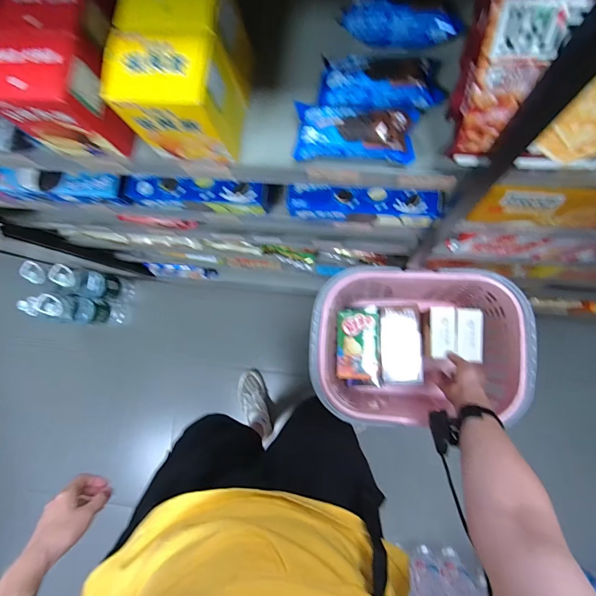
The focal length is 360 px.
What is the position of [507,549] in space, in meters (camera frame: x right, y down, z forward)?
(0.200, 0.239, 0.331)

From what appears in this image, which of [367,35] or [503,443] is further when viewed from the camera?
[503,443]

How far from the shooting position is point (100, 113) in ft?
1.17

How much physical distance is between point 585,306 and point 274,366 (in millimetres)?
1378

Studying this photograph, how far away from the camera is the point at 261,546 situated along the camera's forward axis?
1.178 feet

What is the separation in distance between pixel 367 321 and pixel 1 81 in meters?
0.71

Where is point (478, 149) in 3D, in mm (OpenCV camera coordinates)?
(158, -129, 308)

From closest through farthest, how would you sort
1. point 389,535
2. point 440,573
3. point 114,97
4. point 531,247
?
point 114,97, point 531,247, point 440,573, point 389,535

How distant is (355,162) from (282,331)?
1.59m

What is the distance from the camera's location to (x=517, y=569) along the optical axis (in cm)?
30.9

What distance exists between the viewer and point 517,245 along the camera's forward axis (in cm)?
60.1

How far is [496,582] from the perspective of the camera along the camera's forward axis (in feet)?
1.07

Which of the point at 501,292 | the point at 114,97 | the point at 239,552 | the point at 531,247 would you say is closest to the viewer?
the point at 114,97

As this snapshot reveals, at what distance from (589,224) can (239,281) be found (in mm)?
1520

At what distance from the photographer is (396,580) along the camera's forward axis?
421 mm

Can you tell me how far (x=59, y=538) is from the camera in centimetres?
50.7

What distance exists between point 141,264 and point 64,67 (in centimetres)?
107.0

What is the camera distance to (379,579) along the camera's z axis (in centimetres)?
36.6

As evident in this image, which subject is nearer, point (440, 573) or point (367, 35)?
point (367, 35)

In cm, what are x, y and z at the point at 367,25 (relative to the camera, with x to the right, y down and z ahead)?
(7.1, -27.6, 36.2)

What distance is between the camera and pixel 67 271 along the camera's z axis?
4.255ft

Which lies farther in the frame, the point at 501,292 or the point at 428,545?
the point at 428,545

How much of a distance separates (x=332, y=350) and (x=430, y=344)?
22.0 cm
